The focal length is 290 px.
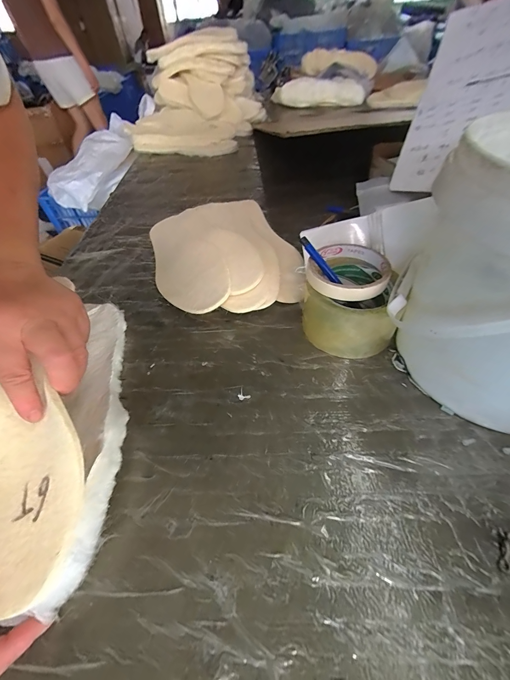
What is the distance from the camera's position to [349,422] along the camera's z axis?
273mm

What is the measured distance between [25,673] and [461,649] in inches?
10.37

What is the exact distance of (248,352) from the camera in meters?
0.33

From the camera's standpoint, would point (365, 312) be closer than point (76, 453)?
No

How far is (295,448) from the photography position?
0.26m

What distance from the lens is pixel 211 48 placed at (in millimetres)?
869

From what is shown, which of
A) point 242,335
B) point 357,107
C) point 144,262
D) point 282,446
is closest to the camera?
point 282,446

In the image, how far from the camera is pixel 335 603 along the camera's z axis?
191mm

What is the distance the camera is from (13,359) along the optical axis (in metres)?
0.20

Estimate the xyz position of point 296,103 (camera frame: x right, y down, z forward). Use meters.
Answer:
(0.148, -0.853, 1.040)

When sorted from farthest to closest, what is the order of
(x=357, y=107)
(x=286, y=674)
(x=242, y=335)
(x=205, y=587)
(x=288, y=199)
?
1. (x=357, y=107)
2. (x=288, y=199)
3. (x=242, y=335)
4. (x=205, y=587)
5. (x=286, y=674)

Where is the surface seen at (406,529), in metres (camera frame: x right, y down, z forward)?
(0.113, 0.141, 0.215)

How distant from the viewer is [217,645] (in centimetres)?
18.1

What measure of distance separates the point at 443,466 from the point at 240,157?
2.732ft

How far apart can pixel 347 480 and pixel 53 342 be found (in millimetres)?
252

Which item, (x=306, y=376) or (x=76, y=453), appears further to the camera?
(x=306, y=376)

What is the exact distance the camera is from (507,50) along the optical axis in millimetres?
330

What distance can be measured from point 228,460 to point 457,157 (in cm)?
29.2

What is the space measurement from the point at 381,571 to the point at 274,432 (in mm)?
123

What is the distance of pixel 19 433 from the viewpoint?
230mm

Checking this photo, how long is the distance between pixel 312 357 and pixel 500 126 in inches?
10.03

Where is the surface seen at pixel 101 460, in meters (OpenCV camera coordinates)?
(-0.117, 0.092, 0.220)
